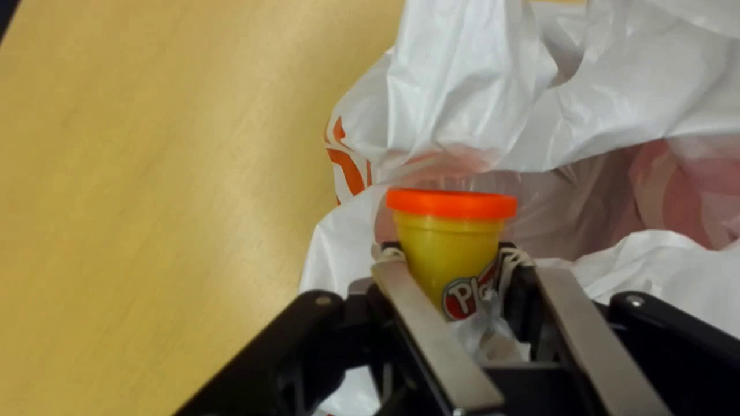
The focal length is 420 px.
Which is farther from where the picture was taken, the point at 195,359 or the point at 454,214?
the point at 195,359

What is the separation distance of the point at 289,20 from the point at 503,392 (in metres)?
0.420

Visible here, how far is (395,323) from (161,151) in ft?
1.372

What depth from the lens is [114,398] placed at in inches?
18.03

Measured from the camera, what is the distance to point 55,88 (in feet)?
1.545

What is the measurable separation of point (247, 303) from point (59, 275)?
0.236 m

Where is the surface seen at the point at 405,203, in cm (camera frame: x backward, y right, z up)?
(-14.5, 1.2, 0.2)

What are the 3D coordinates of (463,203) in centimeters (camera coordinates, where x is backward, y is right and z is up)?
(-13.8, 3.0, 0.2)

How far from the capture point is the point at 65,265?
0.483m

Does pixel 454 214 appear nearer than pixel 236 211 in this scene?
Yes

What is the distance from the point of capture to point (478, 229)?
140 mm

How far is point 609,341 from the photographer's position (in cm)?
9.3

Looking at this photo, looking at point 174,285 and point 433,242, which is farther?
point 174,285

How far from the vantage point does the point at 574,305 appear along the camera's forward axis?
0.364 feet

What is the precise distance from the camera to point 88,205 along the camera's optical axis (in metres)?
0.467

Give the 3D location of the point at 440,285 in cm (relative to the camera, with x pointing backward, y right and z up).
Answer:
(-14.4, 2.3, -2.6)

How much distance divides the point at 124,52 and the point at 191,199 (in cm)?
17.2

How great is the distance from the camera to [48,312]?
0.485 metres

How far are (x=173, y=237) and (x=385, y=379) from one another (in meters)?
0.405

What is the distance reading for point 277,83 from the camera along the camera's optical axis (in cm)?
42.2

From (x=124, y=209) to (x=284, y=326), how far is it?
430 millimetres
